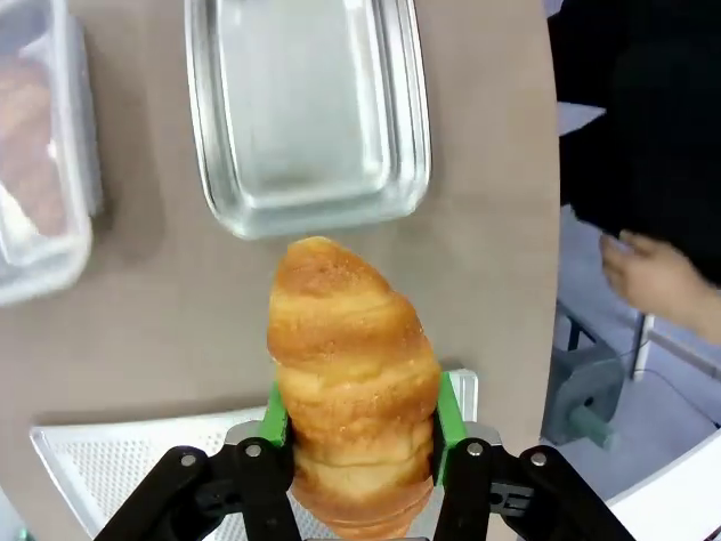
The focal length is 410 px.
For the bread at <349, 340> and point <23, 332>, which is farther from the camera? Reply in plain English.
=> It's point <23, 332>.
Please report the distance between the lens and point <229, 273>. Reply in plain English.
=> About 27.8 cm from the camera.
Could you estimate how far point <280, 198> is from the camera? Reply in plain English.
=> Somewhere near 26.4 cm.
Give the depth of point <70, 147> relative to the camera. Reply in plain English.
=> Roughly 18.1 cm.
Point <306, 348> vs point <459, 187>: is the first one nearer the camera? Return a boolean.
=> true
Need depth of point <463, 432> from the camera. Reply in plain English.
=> Estimated at 10.7 cm.
